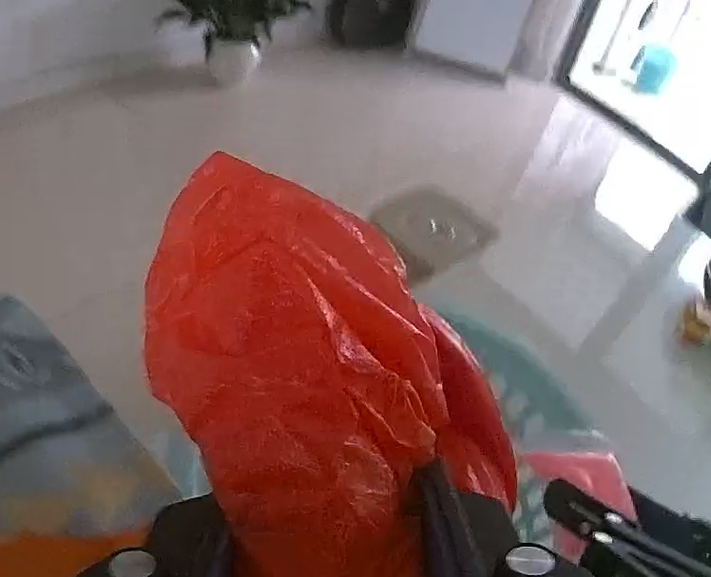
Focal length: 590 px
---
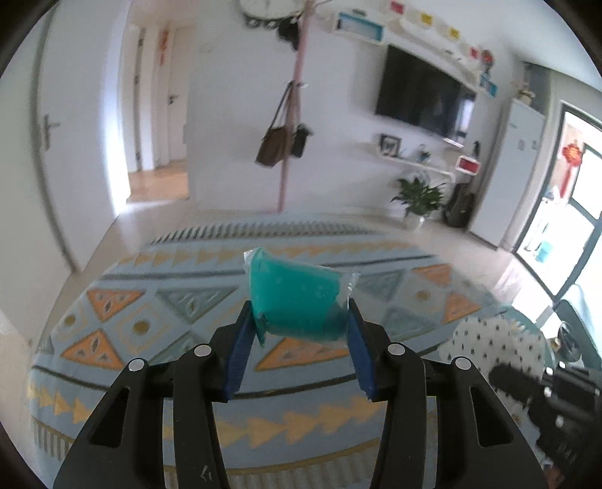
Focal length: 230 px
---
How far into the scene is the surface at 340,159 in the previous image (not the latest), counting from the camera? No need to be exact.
It's 1.7 meters away.
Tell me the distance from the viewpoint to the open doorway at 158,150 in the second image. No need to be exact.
About 2.5 meters.
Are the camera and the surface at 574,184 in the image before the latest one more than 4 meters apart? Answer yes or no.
no
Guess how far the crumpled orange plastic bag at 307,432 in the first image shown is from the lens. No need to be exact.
About 0.1 meters from the camera.
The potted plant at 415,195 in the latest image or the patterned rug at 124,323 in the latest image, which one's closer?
The patterned rug is in front.
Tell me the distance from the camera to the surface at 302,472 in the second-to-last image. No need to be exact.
Roughly 0.1 meters from the viewpoint.
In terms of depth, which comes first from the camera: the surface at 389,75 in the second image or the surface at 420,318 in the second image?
The closer one is the surface at 420,318 in the second image.
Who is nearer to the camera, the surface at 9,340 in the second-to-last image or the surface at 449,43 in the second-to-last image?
The closer one is the surface at 9,340 in the second-to-last image.
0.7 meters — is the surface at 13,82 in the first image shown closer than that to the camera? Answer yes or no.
no
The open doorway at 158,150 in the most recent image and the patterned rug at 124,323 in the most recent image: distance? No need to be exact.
My estimate is 3.3 meters.
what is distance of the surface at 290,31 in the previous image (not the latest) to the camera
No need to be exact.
Close to 2.2 meters.
